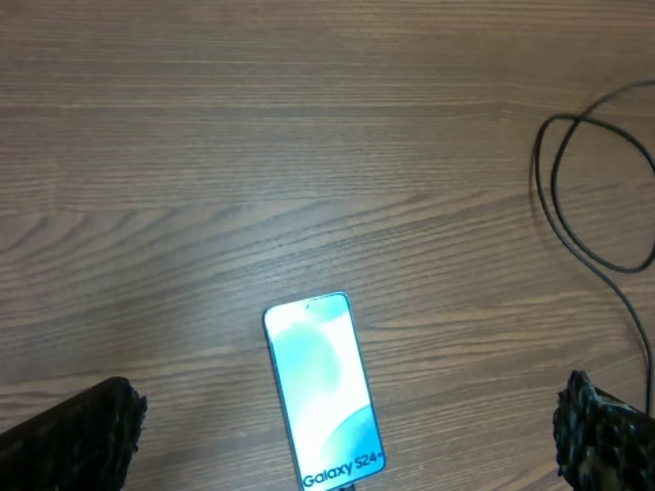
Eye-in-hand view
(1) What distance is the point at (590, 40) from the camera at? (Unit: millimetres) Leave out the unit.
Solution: 546
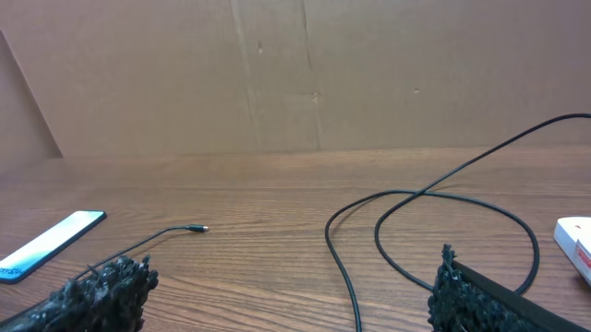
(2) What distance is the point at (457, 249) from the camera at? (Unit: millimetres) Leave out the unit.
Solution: 338
